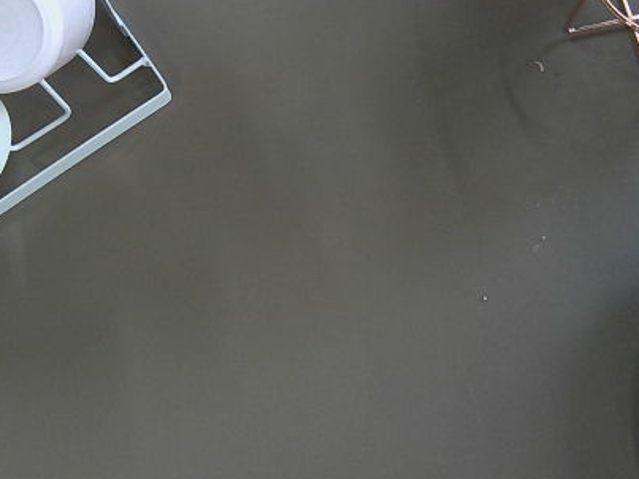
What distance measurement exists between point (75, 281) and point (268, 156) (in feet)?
0.44

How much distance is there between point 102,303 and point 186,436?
0.293 feet

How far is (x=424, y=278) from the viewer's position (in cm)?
42.3

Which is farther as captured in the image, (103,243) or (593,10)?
(593,10)

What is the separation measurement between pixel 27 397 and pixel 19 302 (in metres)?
0.05

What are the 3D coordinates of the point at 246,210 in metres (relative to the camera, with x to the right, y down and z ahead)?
(-0.043, -0.017, 0.432)

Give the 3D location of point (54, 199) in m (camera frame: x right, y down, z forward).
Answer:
(-0.159, -0.024, 0.435)

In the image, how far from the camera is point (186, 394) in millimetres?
410

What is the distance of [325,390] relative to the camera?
0.41m

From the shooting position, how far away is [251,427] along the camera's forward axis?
0.41 m

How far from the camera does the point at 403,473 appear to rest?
15.76 inches

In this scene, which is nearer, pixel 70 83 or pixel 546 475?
pixel 546 475

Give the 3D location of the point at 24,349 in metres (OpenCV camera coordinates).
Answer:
(-0.168, 0.063, 0.416)

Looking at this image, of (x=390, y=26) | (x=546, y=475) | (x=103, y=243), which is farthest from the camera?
(x=390, y=26)

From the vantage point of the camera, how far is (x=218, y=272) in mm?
424

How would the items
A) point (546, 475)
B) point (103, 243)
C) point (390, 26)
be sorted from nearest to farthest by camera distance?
point (546, 475) < point (103, 243) < point (390, 26)

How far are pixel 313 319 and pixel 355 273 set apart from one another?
0.117 ft

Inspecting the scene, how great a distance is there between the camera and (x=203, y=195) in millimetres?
434

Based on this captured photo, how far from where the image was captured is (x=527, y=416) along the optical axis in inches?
15.99

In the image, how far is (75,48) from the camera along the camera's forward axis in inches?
13.60

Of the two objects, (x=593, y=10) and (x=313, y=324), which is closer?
(x=313, y=324)

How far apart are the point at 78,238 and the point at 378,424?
0.20 meters

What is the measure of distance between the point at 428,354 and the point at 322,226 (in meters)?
0.09
